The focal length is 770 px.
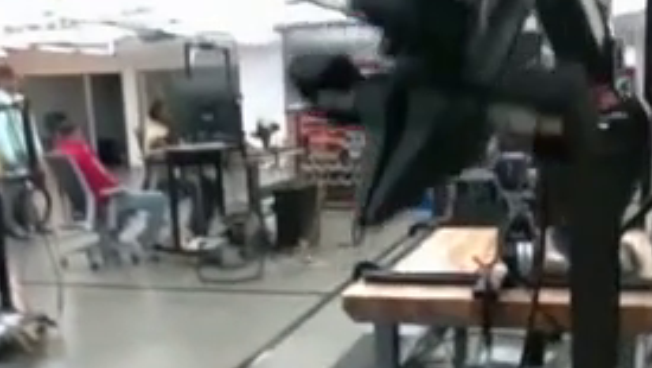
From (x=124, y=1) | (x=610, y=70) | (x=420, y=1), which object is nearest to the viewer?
(x=420, y=1)

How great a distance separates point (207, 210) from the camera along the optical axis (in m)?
6.017

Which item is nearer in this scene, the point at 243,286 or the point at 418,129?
the point at 418,129

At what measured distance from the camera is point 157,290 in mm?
5677

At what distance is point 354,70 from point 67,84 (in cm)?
552.7

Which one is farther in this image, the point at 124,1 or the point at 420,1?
the point at 124,1

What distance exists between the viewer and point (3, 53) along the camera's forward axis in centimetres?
552.4

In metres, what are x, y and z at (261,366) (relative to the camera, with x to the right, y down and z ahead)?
(-0.332, 0.953, 3.960)

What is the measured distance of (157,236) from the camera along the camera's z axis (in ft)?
19.450

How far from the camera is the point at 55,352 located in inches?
171.17

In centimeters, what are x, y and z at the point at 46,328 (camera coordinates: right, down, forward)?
(-158.8, 83.1, 443.5)

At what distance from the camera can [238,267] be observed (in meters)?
6.154

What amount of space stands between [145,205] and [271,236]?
971 millimetres

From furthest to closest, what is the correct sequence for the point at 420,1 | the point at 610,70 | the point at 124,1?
the point at 124,1 > the point at 610,70 > the point at 420,1

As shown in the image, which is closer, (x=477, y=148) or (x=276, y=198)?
(x=477, y=148)

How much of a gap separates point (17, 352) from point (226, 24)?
273.0 cm

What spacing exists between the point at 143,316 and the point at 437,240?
124.34 inches

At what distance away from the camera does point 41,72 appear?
5.603 meters

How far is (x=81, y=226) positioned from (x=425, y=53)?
566.4 cm

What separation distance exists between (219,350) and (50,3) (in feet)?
9.204

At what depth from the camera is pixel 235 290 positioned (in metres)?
5.590

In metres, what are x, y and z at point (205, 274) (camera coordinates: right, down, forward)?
(-0.939, 0.716, 6.075)

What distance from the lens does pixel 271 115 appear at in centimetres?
598.2
